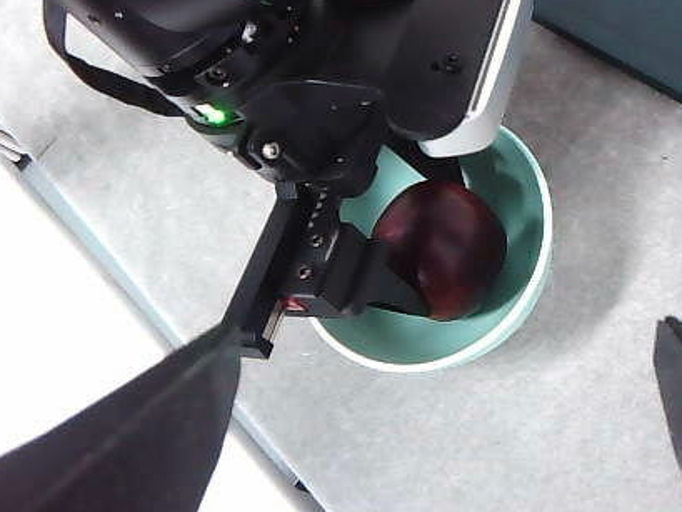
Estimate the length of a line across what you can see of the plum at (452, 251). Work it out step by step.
True size ≈ 5.3 cm
Edge pixels: (403, 192), (485, 292)
Size in the image = √((485 - 403)² + (292 - 192)²) = 129 px
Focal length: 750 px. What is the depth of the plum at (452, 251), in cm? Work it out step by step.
Depth = focal length · true size / size in the image = 750 · 5.3 / 129 = 30.8 cm
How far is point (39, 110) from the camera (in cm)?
52.4
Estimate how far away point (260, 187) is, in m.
0.431
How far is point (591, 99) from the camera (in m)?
0.382
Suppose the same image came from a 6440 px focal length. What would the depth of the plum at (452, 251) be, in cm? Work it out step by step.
Depth = focal length · true size / size in the image = 6440 · 5.3 / 129 = 264.6 cm
